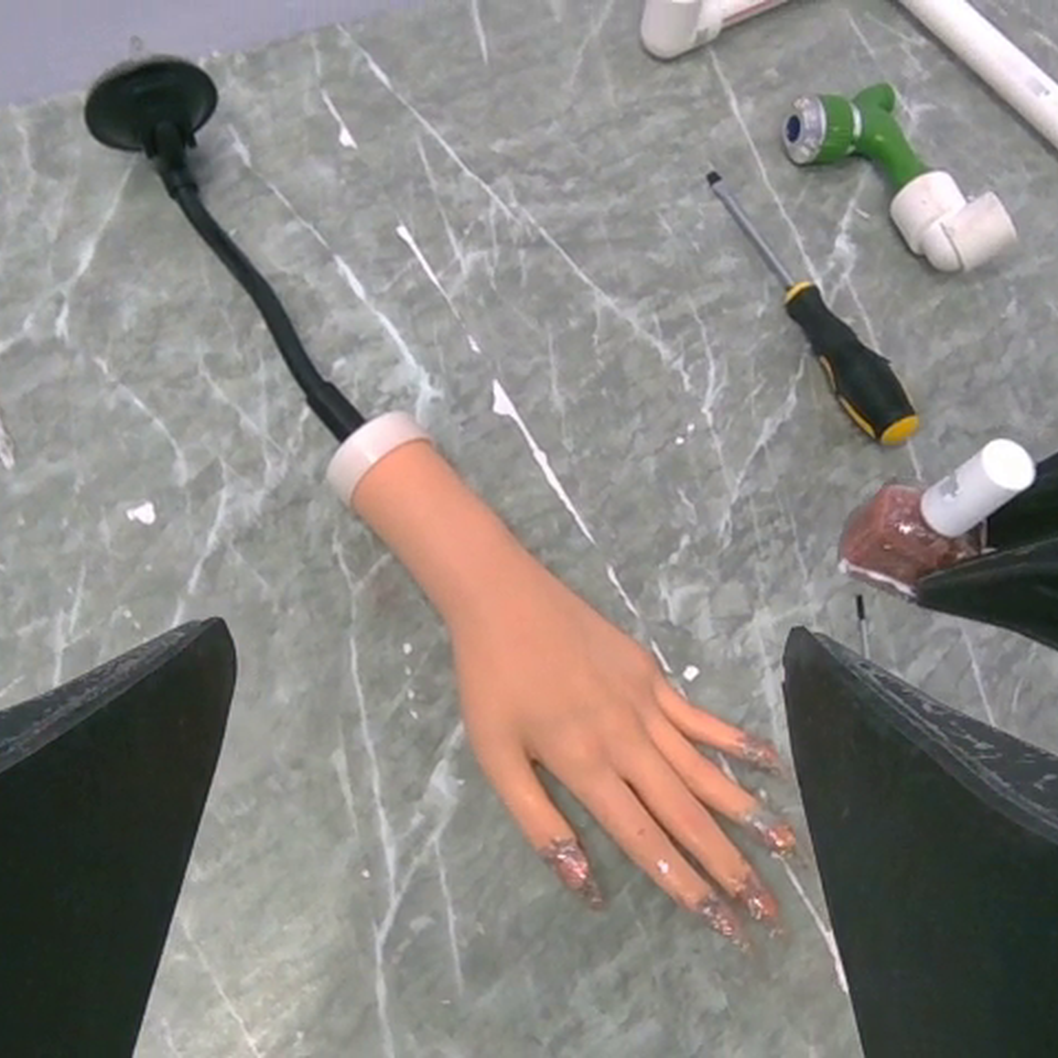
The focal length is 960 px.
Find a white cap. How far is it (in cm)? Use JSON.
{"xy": [959, 501], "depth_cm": 26.5}
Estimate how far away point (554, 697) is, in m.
0.385
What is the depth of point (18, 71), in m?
0.514
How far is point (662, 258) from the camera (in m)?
0.534
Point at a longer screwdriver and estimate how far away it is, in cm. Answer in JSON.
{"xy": [869, 395], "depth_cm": 48.1}
